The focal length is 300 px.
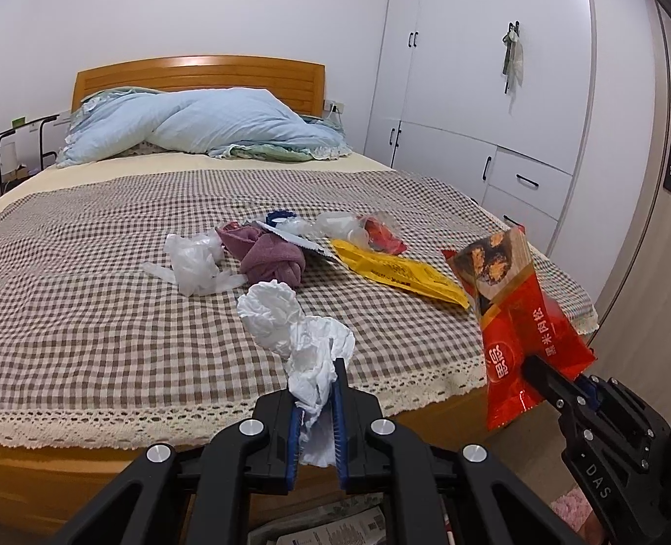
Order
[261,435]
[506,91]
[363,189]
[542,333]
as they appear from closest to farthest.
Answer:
[261,435], [542,333], [363,189], [506,91]

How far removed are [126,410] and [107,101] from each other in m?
1.831

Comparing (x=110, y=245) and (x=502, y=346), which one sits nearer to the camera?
(x=502, y=346)

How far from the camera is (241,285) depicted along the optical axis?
1.114ft

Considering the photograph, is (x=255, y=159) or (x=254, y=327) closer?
(x=254, y=327)

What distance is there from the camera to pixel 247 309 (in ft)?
0.362

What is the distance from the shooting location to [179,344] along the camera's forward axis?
23.4cm

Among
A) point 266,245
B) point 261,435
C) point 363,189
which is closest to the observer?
point 261,435

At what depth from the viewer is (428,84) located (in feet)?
5.046

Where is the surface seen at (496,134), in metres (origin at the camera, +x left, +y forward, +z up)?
(-0.771, 1.185, 0.667)

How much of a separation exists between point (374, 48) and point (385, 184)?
180.0 centimetres

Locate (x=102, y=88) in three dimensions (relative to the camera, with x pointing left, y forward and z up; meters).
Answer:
(1.453, 1.231, 1.240)

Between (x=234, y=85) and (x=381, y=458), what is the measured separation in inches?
84.23

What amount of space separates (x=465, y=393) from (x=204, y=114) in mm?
1330

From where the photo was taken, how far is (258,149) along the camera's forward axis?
109.2 cm

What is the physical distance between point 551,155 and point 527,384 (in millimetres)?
1242

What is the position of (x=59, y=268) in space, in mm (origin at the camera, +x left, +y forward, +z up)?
(390, 296, 16)

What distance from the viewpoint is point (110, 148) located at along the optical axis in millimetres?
1055

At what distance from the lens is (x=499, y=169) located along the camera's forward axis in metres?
1.216

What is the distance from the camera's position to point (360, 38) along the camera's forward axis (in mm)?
1808

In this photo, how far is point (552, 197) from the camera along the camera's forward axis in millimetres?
981

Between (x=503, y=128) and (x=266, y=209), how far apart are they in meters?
1.216

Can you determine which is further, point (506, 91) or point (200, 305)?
point (506, 91)
